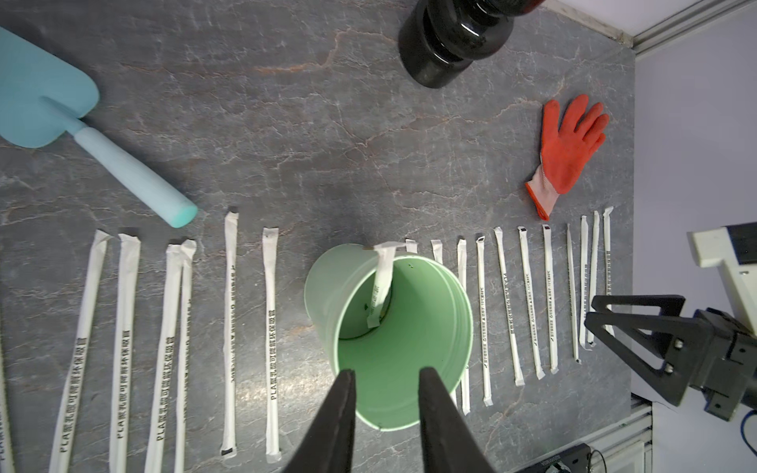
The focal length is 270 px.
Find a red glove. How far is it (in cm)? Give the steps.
Location: (569, 146)
Edge pixels: (556, 201), (581, 94)
Size in the image = sqrt((581 - 556)**2 + (201 - 94)**2) = 110 px
Actual size ~ 18.1 cm
Distance = focal length * actual size / size in the image = 270 * 18.1 / 110 = 44.4 cm
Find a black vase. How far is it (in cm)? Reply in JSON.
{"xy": [453, 32], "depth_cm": 26.7}
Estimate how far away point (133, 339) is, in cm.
24.4
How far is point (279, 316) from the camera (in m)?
0.291
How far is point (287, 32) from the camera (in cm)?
29.2
